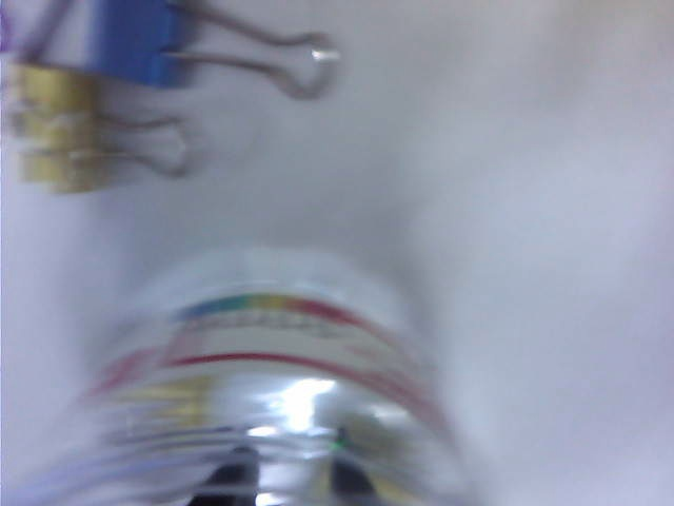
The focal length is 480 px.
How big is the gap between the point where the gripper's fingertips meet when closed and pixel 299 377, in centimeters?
1.2

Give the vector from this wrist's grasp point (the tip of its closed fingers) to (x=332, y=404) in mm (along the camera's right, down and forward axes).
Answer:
(7, -4, 8)

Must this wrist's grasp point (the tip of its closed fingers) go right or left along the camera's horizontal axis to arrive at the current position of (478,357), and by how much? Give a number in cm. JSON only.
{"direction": "right", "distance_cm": 4.7}

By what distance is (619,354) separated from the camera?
0.443ft

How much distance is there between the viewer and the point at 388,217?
121mm

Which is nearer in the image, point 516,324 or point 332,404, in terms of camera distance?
point 332,404

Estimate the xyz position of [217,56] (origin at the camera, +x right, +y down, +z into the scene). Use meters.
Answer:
(-0.028, -0.044, 0.108)

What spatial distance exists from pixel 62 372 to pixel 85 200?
5.1cm

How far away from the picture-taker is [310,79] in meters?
0.111

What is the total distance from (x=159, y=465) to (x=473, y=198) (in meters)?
0.098

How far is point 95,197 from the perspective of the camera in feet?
0.387

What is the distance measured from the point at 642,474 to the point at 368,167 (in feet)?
0.421

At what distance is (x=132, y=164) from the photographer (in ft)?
0.378

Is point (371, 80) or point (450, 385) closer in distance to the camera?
point (371, 80)

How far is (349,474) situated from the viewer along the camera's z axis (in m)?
0.084

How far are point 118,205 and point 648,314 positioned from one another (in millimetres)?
142

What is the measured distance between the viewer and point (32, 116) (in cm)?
11.0

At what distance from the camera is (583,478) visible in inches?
5.82

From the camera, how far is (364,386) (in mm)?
103

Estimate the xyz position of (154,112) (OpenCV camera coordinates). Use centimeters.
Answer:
(-4.4, -3.2, 11.2)

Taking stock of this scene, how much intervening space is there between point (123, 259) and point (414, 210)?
7.5cm

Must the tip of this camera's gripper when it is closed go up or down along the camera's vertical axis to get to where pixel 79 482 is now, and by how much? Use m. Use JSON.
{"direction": "down", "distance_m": 0.021}

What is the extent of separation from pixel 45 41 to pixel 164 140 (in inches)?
1.21

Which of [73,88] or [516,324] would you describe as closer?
[73,88]

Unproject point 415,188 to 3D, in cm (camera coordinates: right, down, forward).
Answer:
(1.8, -1.6, 11.9)
